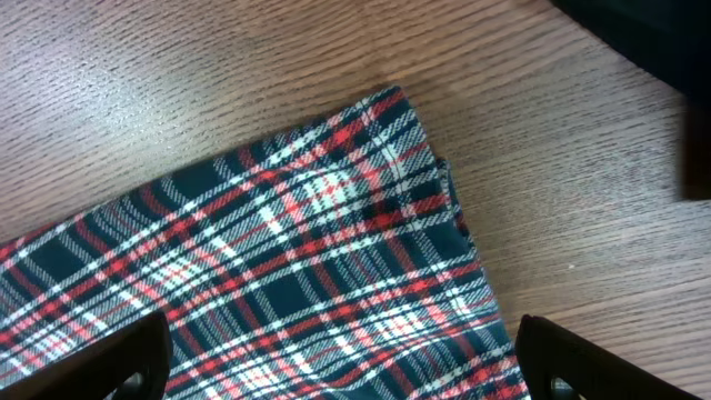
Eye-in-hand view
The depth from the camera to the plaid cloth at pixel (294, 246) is 16 cm.
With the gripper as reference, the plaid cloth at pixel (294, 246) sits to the left.
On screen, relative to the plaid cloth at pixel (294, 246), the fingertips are lower.
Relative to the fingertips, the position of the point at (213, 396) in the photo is lower.
